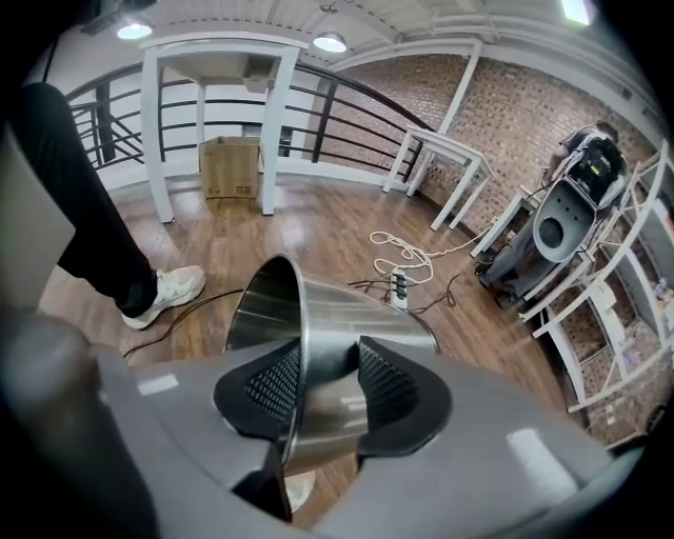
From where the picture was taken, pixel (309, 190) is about 1.105 m away.
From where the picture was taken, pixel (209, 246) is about 0.503 m away.
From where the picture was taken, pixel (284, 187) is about 1.026 m away.
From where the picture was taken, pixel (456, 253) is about 1.093 m away.
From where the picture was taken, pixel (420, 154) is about 1.794 m away.
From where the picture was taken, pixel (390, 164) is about 2.378 m away.
